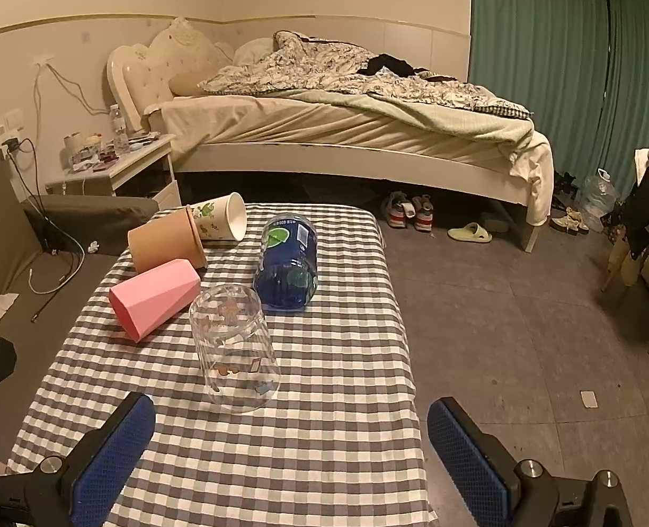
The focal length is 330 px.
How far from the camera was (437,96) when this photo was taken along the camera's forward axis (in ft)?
4.075

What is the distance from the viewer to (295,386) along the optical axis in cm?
28.1

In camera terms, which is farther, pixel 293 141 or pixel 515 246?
pixel 515 246

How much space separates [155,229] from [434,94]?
1.336 meters

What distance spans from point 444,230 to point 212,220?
4.529ft

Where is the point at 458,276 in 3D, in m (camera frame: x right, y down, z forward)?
(0.553, 0.043, 1.273)

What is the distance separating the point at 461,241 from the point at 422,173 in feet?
1.290

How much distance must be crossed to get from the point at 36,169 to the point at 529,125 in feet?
6.668

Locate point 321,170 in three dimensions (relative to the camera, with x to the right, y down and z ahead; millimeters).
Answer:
(-7, -414, 1410)

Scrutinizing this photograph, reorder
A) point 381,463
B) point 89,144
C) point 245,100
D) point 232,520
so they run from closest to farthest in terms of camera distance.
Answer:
point 232,520
point 381,463
point 89,144
point 245,100

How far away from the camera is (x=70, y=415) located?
0.221 meters

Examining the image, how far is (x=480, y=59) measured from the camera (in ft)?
7.228

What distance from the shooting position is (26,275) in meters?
0.690

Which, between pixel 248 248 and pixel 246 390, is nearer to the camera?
pixel 246 390

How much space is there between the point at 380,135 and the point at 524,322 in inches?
37.30

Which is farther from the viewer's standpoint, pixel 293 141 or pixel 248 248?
pixel 293 141

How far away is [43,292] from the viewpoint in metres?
0.640

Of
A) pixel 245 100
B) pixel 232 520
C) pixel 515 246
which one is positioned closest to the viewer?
pixel 232 520

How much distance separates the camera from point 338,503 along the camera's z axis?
7.64 inches

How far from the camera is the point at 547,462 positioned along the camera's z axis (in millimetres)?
631

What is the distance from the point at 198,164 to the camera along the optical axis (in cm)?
142.9

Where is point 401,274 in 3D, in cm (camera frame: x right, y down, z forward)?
(30.5, 4.0, 126.4)

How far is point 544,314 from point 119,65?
217.6 centimetres
